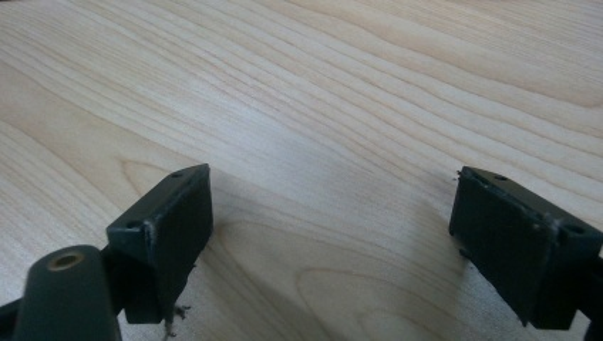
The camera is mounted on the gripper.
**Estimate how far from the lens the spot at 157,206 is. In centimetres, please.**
6.6 cm

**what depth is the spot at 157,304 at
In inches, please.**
2.5 in

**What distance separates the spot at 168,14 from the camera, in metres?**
0.154 m

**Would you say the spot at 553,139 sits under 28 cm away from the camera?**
yes

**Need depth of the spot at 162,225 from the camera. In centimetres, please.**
6.4 cm

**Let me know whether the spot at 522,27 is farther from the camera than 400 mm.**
no

